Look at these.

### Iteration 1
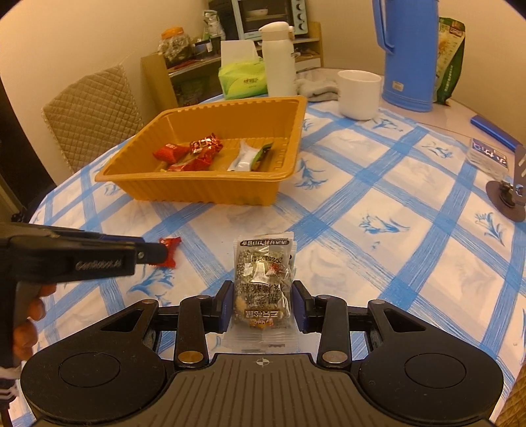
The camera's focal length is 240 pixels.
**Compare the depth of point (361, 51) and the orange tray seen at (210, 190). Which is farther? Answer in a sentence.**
In terms of distance to the camera, between point (361, 51) and the orange tray seen at (210, 190) the larger belongs to point (361, 51).

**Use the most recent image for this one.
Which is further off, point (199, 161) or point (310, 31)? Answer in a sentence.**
Depth comparison of point (199, 161) and point (310, 31): the farther is point (310, 31).

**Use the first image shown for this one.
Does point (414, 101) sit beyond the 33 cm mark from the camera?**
yes


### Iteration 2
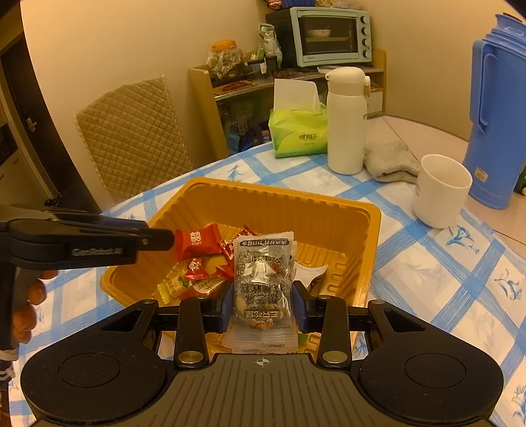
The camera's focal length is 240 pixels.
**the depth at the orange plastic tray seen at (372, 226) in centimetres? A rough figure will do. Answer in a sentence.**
The scene depth at the orange plastic tray seen at (372, 226) is 24 cm.


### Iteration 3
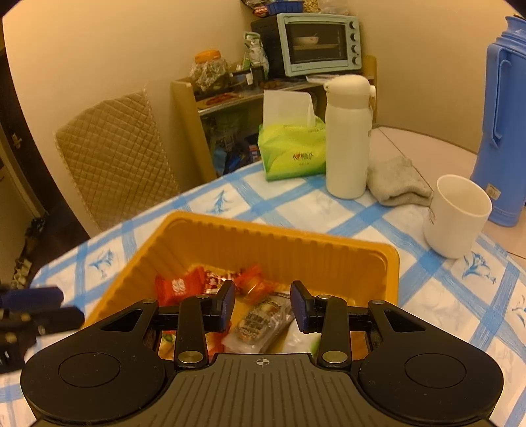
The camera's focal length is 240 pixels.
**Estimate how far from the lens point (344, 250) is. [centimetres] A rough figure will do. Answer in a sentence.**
The camera sees point (344, 250) at a depth of 23 cm.

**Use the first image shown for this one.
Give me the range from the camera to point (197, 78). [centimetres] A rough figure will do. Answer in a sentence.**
The depth of point (197, 78) is 121 cm.

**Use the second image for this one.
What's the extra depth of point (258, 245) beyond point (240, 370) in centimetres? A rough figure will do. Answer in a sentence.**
Point (258, 245) sits deeper in the scene than point (240, 370), by 10 cm.


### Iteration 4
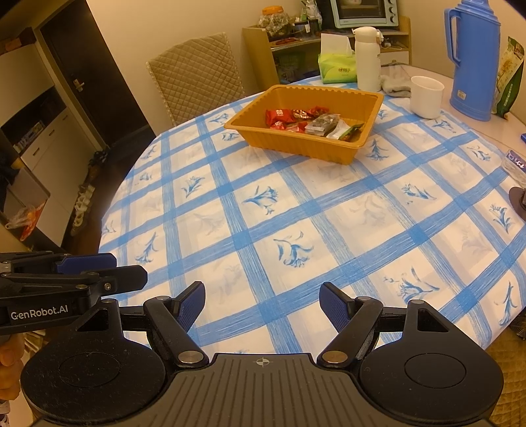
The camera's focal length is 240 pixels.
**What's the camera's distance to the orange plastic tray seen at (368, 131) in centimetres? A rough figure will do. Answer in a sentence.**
The orange plastic tray seen at (368, 131) appears at a camera distance of 34 cm.

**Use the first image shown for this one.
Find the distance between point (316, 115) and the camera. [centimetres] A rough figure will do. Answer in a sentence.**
The scene depth at point (316, 115) is 44 cm.

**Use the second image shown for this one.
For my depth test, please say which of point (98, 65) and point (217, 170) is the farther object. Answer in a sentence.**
Comparing how far point (98, 65) and point (217, 170) are from the camera, the farther is point (98, 65).

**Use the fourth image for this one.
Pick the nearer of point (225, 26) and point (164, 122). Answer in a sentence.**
Between point (164, 122) and point (225, 26), the nearer to the camera turns out to be point (225, 26).

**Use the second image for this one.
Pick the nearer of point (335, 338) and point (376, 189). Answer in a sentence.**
Comparing point (335, 338) with point (376, 189), the nearer to the camera is point (335, 338).

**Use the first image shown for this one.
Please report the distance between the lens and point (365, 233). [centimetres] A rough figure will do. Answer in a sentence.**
The camera sees point (365, 233) at a depth of 24 cm.

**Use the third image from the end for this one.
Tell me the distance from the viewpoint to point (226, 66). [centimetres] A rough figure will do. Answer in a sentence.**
Point (226, 66) is at a depth of 88 cm.

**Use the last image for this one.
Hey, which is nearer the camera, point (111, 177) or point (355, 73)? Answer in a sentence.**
Of point (111, 177) and point (355, 73), nearest the camera position is point (355, 73).

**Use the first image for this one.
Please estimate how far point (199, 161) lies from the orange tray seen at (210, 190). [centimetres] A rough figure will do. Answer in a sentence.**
The orange tray seen at (210, 190) lies at a distance from point (199, 161) of about 8 cm.

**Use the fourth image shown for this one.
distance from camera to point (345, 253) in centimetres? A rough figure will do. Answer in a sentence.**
The image puts point (345, 253) at a depth of 31 cm.

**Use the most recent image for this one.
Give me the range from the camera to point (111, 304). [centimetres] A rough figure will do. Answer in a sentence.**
The z-distance from the camera to point (111, 304) is 7 cm.

